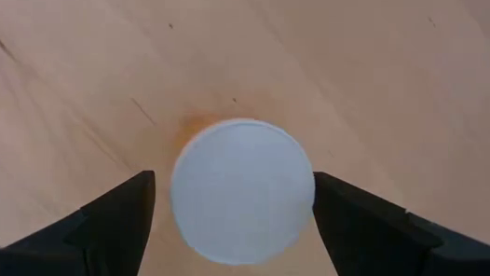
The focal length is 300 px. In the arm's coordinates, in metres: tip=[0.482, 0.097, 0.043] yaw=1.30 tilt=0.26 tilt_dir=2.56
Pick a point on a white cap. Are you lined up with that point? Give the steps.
White cap: pixel (243, 186)
Where the gripper would land: (237, 182)
Error right in the image ~ -0.001 m
Error up in the image ~ 0.004 m
Image right, in the arm's axes = (cos(yaw), sin(yaw)) = (cos(1.30), sin(1.30)) = (0.267, 0.964)
Image up, in the arm's axes = (-sin(yaw), cos(yaw)) = (-0.964, 0.267)
Move = error right * image right + error up * image up = -0.001 * (0.267, 0.964) + 0.004 * (-0.964, 0.267) = (-0.004, 0.000) m
Goal = tip + move = (0.482, 0.097) + (-0.004, 0.000) = (0.478, 0.097) m
Length of the move = sqrt((-0.004)**2 + 0.000**2) = 0.004 m
Lined up (within 0.02 m)? 0.004 < 0.02, so yes
